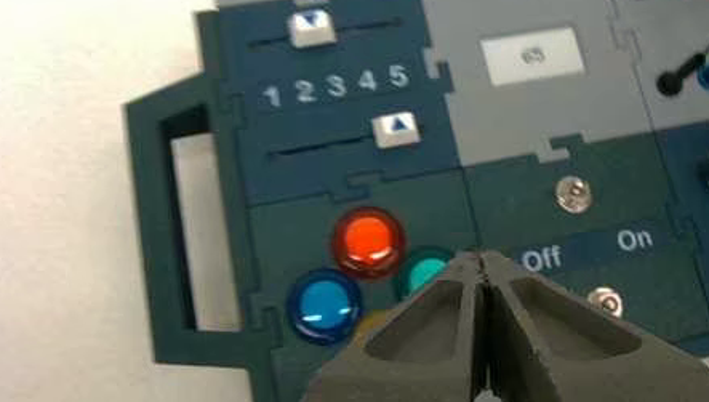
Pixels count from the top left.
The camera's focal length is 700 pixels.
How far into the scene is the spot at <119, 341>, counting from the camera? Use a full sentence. Judging by eye, the spot at <119, 341> is 387 mm from the camera.
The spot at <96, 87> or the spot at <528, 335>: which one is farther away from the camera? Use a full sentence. Of the spot at <96, 87> and the spot at <528, 335>, the more distant from the viewpoint is the spot at <96, 87>.
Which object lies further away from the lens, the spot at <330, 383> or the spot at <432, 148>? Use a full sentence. Comparing the spot at <330, 383> with the spot at <432, 148>, the object at greater depth is the spot at <432, 148>.
